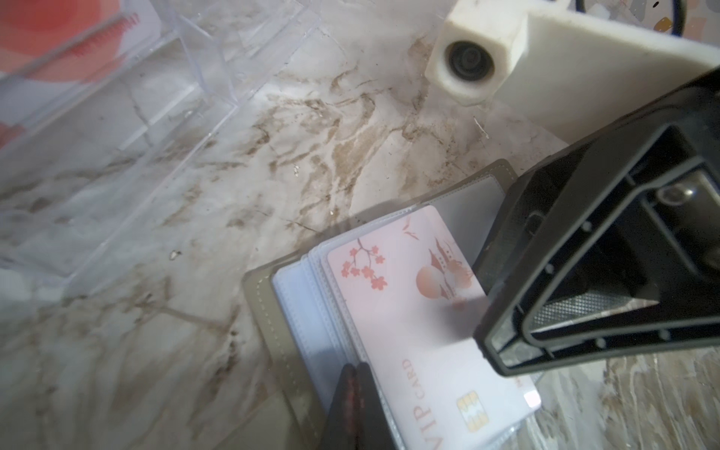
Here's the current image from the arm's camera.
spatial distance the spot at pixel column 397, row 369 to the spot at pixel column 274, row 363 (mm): 46
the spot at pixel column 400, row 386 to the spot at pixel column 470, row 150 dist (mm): 149
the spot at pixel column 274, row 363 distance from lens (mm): 96
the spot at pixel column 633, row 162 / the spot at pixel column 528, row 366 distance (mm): 63
